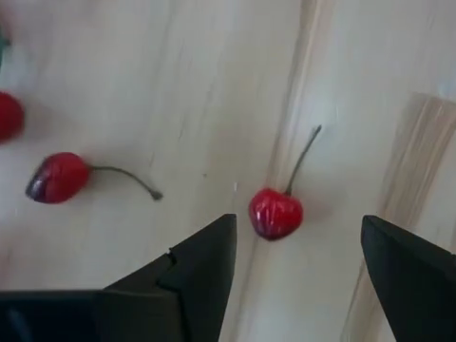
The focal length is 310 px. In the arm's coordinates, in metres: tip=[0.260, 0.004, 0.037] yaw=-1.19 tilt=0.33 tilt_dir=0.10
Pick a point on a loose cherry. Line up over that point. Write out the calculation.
Loose cherry: at (276, 213)
Spot straight below the gripper: (289, 215)
Error right in the image ≈ -0.006 m
Error up in the image ≈ 0.001 m
Image right, in the arm's axes = (cos(yaw), sin(yaw)) = (cos(-1.19), sin(-1.19)) = (0.372, -0.928)
Image up, in the arm's axes = (-sin(yaw), cos(yaw)) = (0.928, 0.372)
Move = error right · image right + error up · image up = -0.006 · (0.372, -0.928) + 0.001 · (0.928, 0.372) = (-0.001, 0.006) m
New position = tip + move = (0.260, 0.004) + (-0.001, 0.006) = (0.259, 0.010) m
Distance to move = √((-0.001)² + 0.006²) = 0.006 m
Already lined up (within 0.02 m)? 0.006 < 0.02, so yes
